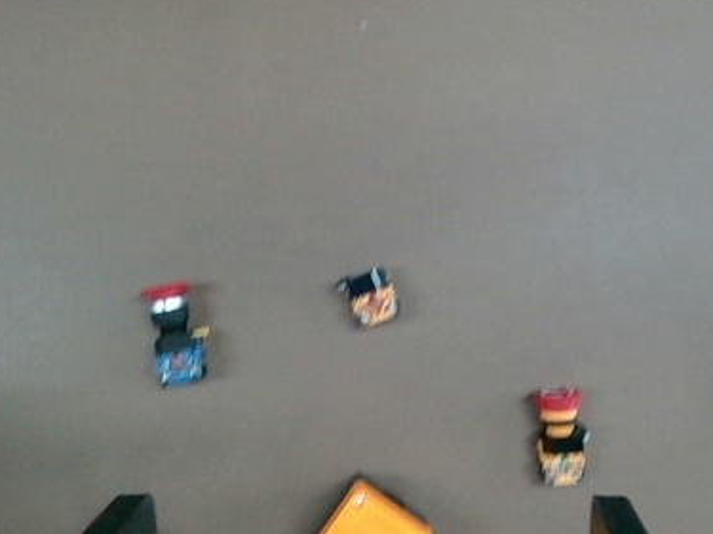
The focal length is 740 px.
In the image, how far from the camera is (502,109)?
61.5 cm

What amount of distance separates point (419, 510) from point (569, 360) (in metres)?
0.176

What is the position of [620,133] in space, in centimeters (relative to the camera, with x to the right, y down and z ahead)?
(22.7, -11.4, 61.2)

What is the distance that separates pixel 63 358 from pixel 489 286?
349 millimetres

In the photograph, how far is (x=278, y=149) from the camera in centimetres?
61.7

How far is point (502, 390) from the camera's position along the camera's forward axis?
0.607 m

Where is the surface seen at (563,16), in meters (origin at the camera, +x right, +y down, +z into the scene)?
(0.178, -0.216, 0.616)

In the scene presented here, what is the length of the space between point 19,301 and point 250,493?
0.787 ft

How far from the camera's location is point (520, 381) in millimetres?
607

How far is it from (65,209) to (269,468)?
265mm

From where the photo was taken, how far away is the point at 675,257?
0.608 meters

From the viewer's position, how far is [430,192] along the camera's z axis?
61.4 cm

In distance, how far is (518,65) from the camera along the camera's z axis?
0.616 m

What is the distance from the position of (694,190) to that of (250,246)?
0.381 meters

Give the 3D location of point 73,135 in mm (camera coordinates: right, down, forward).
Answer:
(-227, -106, 621)

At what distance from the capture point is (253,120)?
0.619 meters

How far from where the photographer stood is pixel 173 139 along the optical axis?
2.032 ft

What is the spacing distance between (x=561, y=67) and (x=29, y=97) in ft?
1.440
